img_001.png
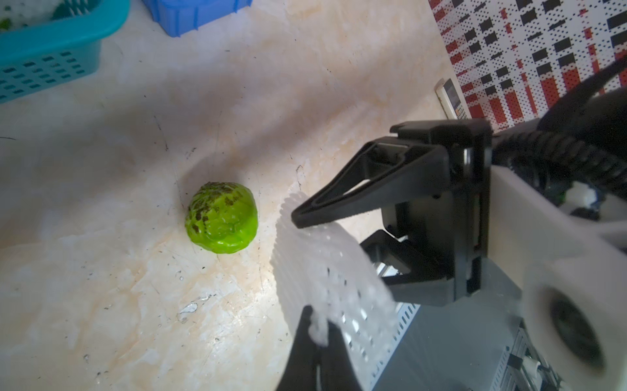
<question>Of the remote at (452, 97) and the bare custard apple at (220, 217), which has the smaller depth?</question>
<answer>the bare custard apple</answer>
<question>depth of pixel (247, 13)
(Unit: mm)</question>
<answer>approximately 288 mm</answer>
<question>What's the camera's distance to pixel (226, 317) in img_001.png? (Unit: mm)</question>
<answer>approximately 257 mm</answer>
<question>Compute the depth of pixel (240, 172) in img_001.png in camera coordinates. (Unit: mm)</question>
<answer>approximately 273 mm</answer>
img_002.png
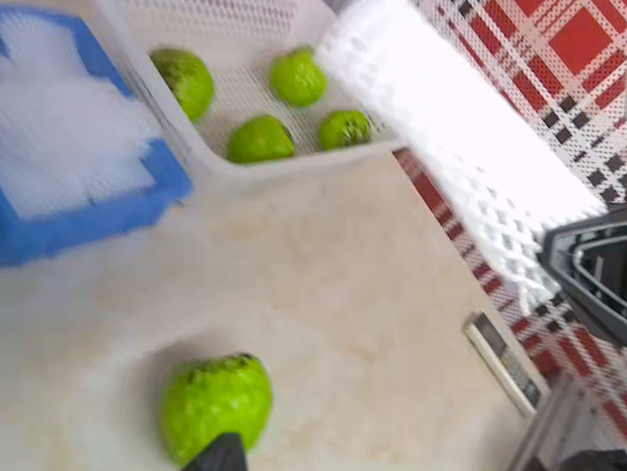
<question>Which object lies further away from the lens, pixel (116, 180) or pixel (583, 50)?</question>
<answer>pixel (583, 50)</answer>
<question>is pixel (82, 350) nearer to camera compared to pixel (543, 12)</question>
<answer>yep</answer>
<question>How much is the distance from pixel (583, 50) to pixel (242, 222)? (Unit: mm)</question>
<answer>approximately 521 mm</answer>
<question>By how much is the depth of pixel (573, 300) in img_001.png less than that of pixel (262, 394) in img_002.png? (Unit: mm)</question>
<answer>308 mm</answer>
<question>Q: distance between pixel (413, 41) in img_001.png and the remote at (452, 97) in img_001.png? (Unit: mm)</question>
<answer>approximately 143 mm</answer>
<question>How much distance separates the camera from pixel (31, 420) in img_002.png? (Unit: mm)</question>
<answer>approximately 373 mm</answer>
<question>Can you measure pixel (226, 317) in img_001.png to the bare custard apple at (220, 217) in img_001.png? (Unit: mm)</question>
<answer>approximately 129 mm</answer>
